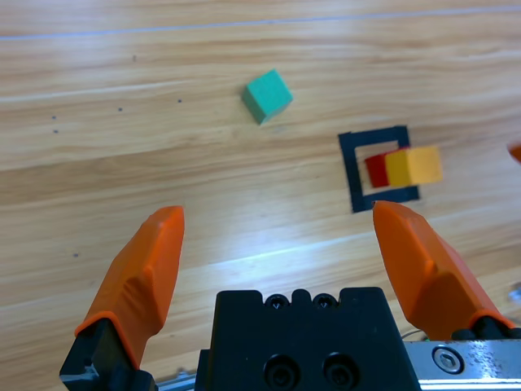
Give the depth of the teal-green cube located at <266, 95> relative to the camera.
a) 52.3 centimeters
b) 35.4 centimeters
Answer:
b) 35.4 centimeters
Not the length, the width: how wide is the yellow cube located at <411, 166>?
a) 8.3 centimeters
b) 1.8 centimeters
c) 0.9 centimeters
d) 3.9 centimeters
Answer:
d) 3.9 centimeters
